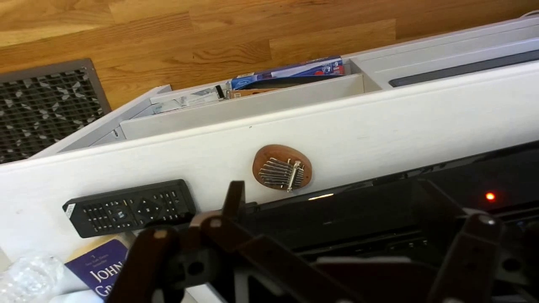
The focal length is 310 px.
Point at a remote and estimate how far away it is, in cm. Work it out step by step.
Location: (131, 206)
Opposite edges: (70, 220), (192, 198)
Span in pixels = √((192 − 70)² + (220 − 198)²) = 124 px
Real span ≈ 16.0 cm
Depth = focal length × real span ÷ span in pixels = 310 × 16.0 ÷ 124 = 40.0 cm
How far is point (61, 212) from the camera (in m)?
0.43
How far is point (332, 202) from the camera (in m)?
0.33
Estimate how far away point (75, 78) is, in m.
1.02
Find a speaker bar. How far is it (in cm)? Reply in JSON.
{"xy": [358, 219], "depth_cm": 31.8}
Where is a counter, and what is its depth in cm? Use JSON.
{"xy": [202, 156], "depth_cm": 37.4}
